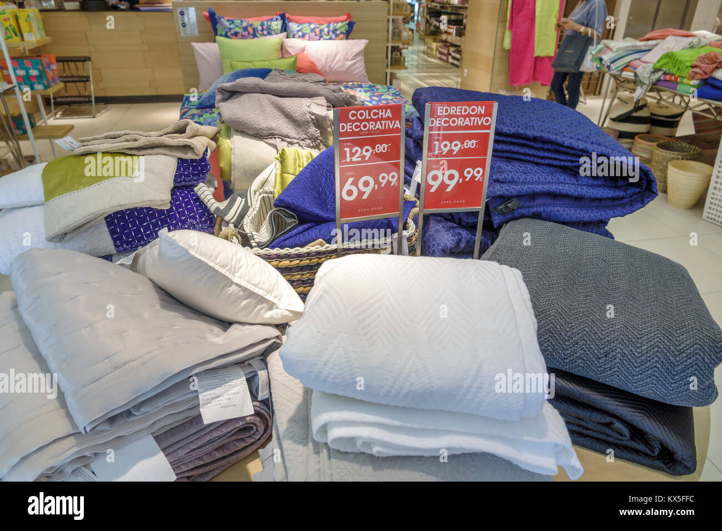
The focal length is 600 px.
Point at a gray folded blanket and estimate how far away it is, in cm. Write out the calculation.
Position in the image: (361, 464)
Edge pixels: (273, 427), (550, 480)
Size in the image = √((550 - 273)² + (480 - 427)²) = 282 px
Physical size ≈ 37.5 cm
Distance = focal length · physical size / size in the image = 600 · 37.5 / 282 = 79.8 cm
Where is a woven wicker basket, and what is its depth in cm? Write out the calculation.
Position in the image: (319, 254)
Edge pixels: (215, 235), (416, 242)
Size in the image = √((416 - 215)² + (242 - 235)²) = 201 px
Physical size ≈ 39.1 cm
Distance = focal length · physical size / size in the image = 600 · 39.1 / 201 = 116.7 cm
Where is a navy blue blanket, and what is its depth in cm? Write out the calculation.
Position in the image: (535, 171)
Edge pixels: (405, 165), (654, 180)
Size in the image = √((654 - 405)² + (180 - 165)²) = 249 px
Physical size ≈ 53.1 cm
Distance = focal length · physical size / size in the image = 600 · 53.1 / 249 = 128.0 cm
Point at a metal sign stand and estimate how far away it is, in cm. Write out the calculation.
Position in the image: (462, 209)
Edge pixels: (420, 255), (495, 102)
Size in the image = √((495 - 420)² + (255 - 102)²) = 170 px
Physical size ≈ 34.6 cm
Distance = focal length · physical size / size in the image = 600 · 34.6 / 170 = 122.1 cm
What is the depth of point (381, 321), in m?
0.82
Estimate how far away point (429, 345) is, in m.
0.79
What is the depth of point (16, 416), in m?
0.82
